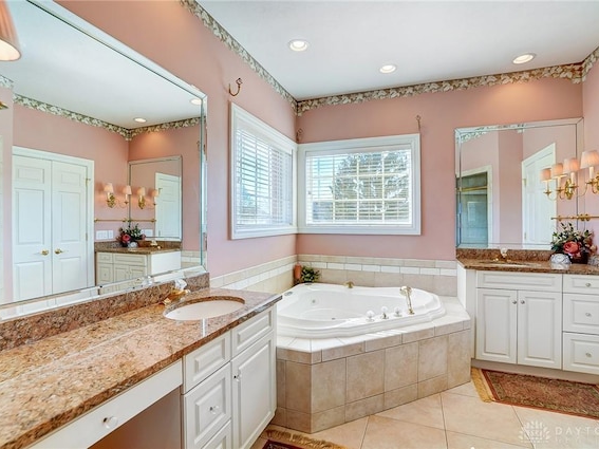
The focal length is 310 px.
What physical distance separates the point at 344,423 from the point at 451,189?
2.42m

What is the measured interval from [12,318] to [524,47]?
375 cm

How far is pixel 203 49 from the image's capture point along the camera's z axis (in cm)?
216

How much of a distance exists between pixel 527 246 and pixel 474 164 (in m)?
0.96

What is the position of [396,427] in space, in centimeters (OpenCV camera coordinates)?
(63, 131, 200)

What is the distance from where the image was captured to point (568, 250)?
108 inches

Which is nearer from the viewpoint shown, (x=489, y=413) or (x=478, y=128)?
(x=489, y=413)

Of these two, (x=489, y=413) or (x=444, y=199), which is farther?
(x=444, y=199)

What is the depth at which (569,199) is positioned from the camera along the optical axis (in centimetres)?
288

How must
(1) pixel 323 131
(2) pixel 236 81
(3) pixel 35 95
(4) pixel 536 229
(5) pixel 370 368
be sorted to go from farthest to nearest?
(1) pixel 323 131 > (4) pixel 536 229 > (2) pixel 236 81 > (5) pixel 370 368 > (3) pixel 35 95

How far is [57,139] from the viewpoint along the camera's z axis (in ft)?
4.37

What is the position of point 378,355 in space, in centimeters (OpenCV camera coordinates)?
(55, 91, 214)

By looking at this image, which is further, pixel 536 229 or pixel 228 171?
pixel 536 229

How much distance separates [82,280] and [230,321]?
2.25ft

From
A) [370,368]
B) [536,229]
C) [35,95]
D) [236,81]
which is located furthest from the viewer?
[536,229]

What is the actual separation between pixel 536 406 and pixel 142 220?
9.59 ft

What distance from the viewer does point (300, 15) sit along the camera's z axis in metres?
2.16

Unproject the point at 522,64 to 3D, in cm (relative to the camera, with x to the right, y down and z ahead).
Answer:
(207, -148, 289)

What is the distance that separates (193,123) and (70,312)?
133 centimetres

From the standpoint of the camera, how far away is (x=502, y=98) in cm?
309

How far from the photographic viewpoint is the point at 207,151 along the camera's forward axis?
86.1 inches

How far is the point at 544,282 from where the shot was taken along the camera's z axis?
257 centimetres

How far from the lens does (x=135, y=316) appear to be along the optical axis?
149 cm
